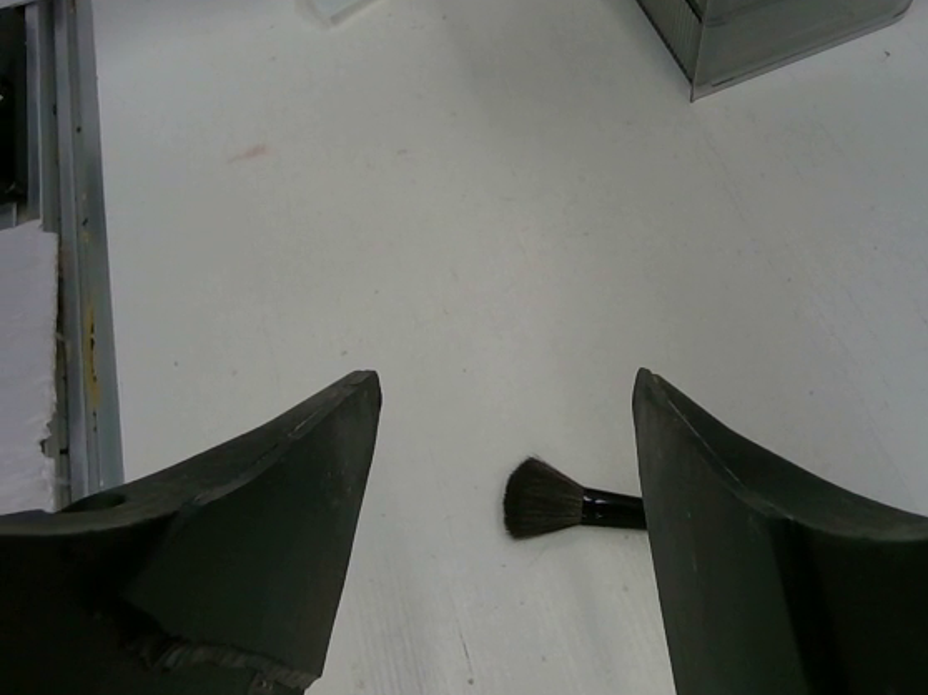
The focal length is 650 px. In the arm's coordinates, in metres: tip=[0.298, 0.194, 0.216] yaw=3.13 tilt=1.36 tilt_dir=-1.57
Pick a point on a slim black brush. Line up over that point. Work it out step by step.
Slim black brush: pixel (544, 502)
Where the gripper would land: (543, 527)
Offset right in the picture ~ 0.001 m
Offset up in the picture ~ 0.011 m
Picture right, in the arm's axes = (cos(yaw), sin(yaw)) = (cos(3.13), sin(3.13)) = (-1.000, 0.012)
Picture up, in the arm's axes = (-sin(yaw), cos(yaw)) = (-0.012, -1.000)
Move = offset right * picture right + offset up * picture up = 0.001 * (-1.000, 0.012) + 0.011 * (-0.012, -1.000) = (-0.001, -0.011) m
New position = tip + move = (0.298, 0.194) + (-0.001, -0.011) = (0.297, 0.183) m
Distance to move = sqrt((-0.001)**2 + (-0.011)**2) = 0.011 m
Already lined up (within 0.02 m)? 0.011 < 0.02, so yes
